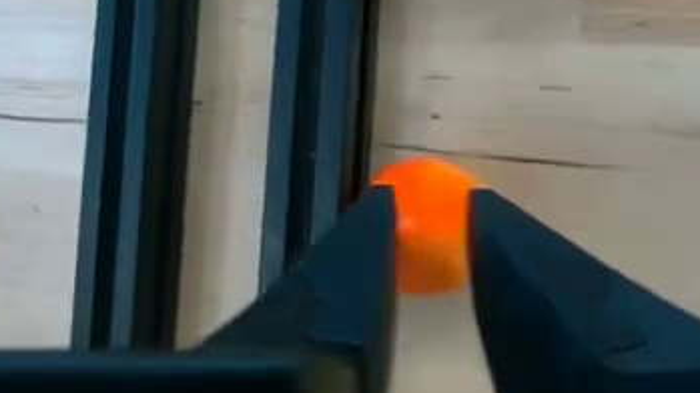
if the hand moves 1 centimeter straight ahead, does it still fall short of the orange fruit near <424, 193>
A) No
B) Yes
=> B
